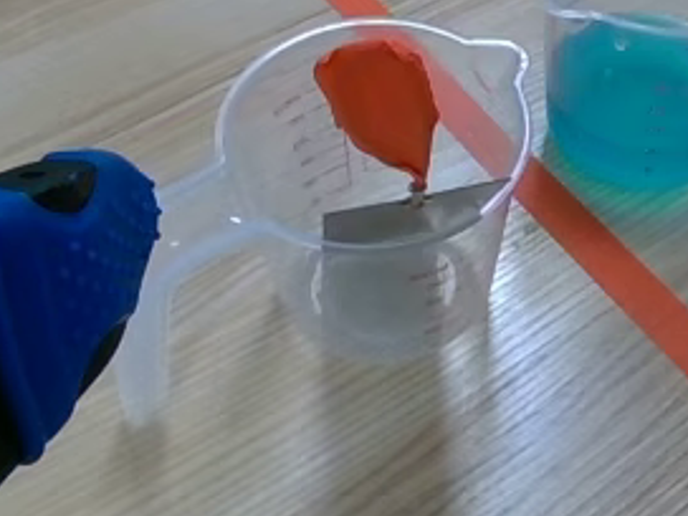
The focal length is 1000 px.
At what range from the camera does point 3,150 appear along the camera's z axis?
0.419m

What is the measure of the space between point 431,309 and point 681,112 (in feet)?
0.379

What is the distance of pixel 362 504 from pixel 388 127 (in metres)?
0.166

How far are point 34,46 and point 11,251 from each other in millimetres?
390

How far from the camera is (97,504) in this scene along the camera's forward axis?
0.328 meters

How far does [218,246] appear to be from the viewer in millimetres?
283

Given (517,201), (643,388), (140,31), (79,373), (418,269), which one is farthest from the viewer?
(140,31)

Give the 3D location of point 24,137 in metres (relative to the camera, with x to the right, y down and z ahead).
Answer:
(-0.130, -0.050, 0.422)

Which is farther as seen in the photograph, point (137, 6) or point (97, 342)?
point (137, 6)

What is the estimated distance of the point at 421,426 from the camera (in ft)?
1.100

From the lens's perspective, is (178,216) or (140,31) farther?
(140,31)

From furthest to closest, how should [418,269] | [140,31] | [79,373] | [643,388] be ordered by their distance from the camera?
[140,31] → [643,388] → [418,269] → [79,373]

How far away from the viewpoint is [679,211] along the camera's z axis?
37.9 cm

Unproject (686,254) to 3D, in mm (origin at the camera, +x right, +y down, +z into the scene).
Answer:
(130, -1, 367)

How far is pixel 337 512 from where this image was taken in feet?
1.052

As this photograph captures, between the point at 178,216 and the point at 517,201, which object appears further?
the point at 517,201

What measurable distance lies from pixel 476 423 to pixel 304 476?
5.8cm

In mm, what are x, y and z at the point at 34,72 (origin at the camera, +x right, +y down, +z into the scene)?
(-134, -82, 445)

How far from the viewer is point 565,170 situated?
392 mm

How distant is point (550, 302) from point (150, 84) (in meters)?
0.198

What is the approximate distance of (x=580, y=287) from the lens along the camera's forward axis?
0.362 metres

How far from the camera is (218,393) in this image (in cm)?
34.8
